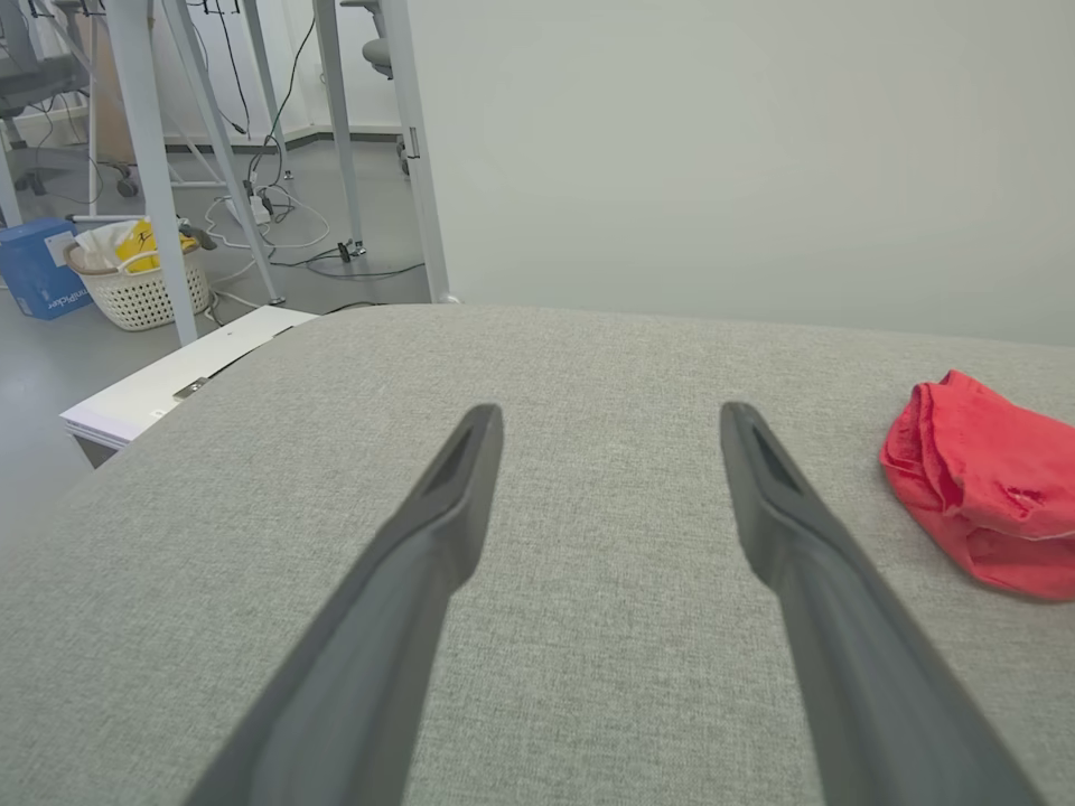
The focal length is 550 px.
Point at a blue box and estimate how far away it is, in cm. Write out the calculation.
Pixel: (25, 247)
Edge pixels: (26, 223), (56, 317)
Apparent size = √((56 − 26)² + (317 − 223)²) = 99 px
Actual size ≈ 22.2 cm
Depth = focal length × actual size / apparent size = 550 × 22.2 / 99 = 123.3 cm
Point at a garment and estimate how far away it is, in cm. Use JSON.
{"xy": [1050, 511], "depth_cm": 20.6}
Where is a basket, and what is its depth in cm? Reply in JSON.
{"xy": [129, 294], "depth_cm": 118.7}
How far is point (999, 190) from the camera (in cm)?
54.5
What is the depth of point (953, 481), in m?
0.222
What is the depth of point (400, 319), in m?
0.451
